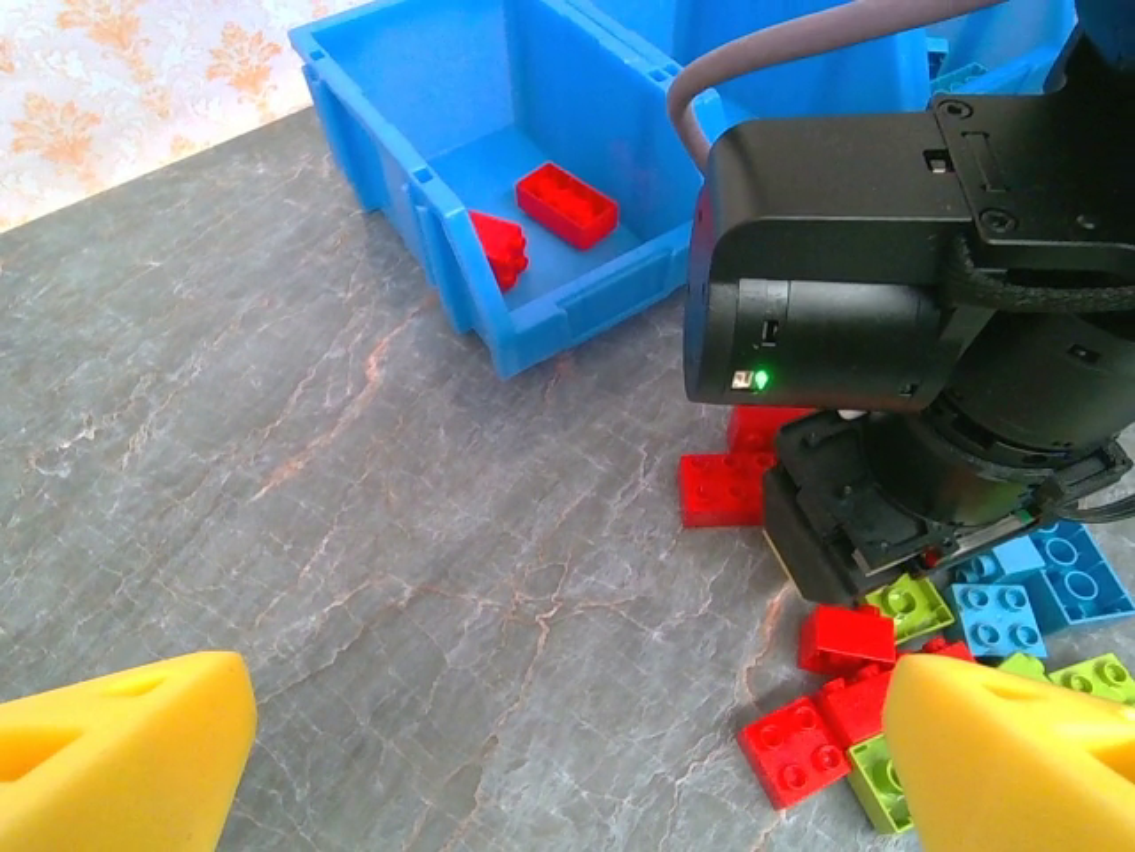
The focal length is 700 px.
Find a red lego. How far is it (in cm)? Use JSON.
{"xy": [790, 749], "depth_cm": 27.5}
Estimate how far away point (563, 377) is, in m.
0.404
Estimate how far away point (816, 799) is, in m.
0.282
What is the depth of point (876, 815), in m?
0.268
